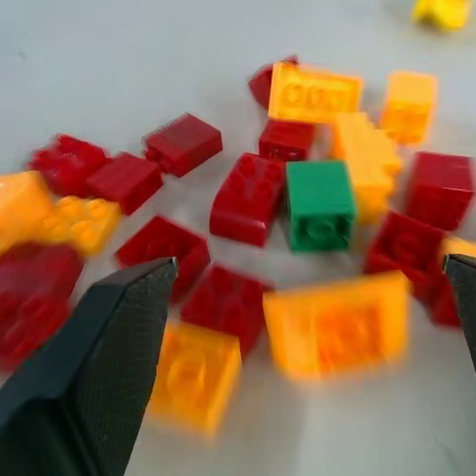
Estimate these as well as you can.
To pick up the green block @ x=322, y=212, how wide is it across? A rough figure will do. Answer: Approximately 3 centimeters
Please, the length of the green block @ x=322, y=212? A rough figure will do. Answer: Approximately 4 centimeters
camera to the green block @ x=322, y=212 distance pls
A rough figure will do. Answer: Approximately 17 centimeters
